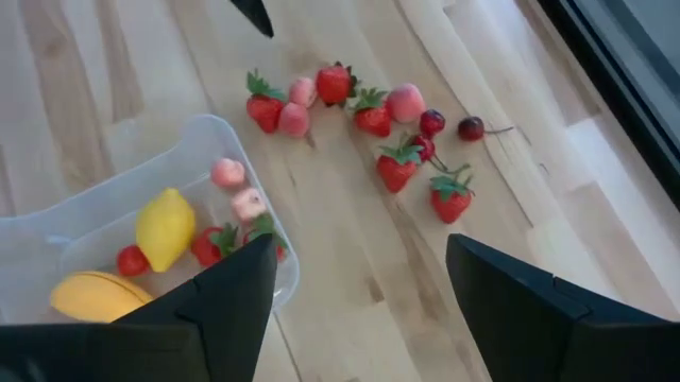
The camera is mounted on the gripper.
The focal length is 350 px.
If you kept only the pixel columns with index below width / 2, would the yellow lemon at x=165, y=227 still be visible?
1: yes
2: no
1

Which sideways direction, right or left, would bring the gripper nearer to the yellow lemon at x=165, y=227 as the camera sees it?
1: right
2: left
2

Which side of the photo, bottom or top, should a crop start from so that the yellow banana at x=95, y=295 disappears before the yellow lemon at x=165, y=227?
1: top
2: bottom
2

